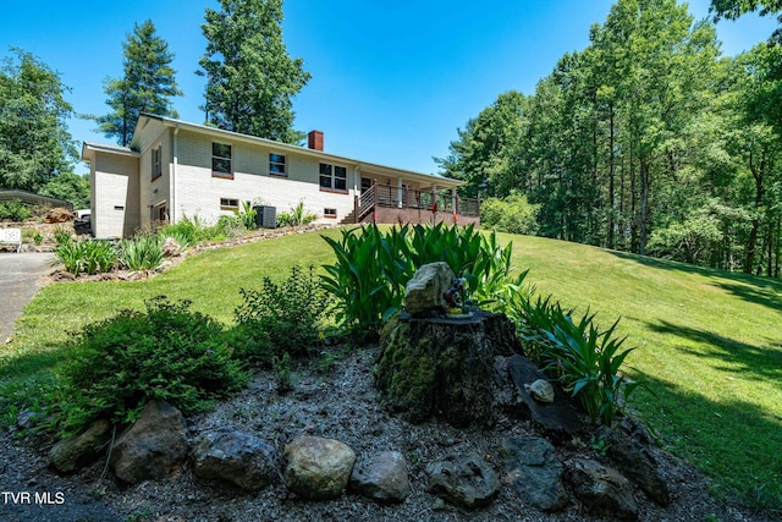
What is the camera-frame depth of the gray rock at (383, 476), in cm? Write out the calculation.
Opposite edges: (349, 483), (410, 483)
True span parallel to the image plane ≈ 33.3 cm
Apparent span = 410 − 349 = 61 px
Focal length ≈ 360 px
Distance from the camera = focal length × true span / apparent span = 360 × 33.3 / 61 = 196.5 cm
